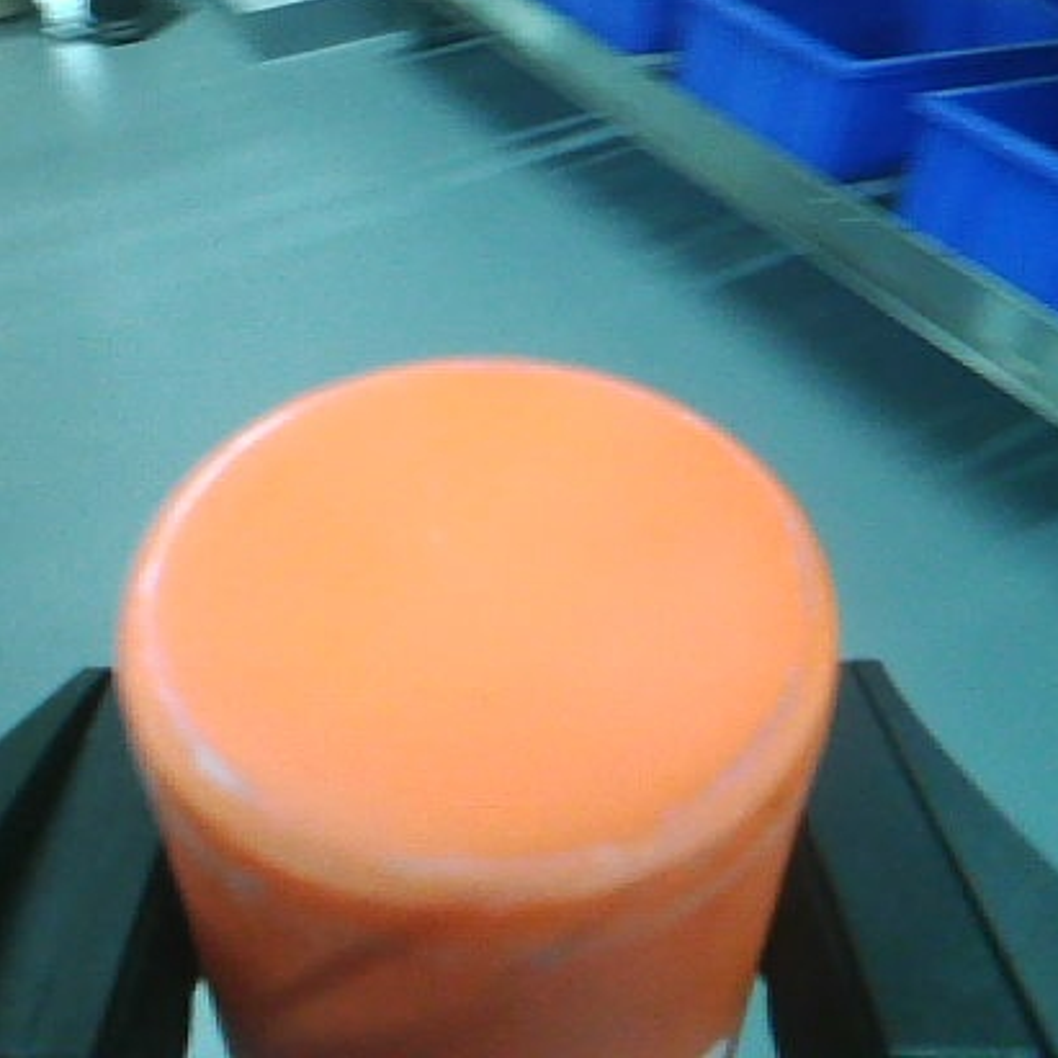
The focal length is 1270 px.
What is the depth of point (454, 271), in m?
2.198
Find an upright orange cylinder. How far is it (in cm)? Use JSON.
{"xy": [477, 647], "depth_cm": 8.9}
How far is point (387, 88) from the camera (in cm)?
284.1
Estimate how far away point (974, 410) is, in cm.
187.6
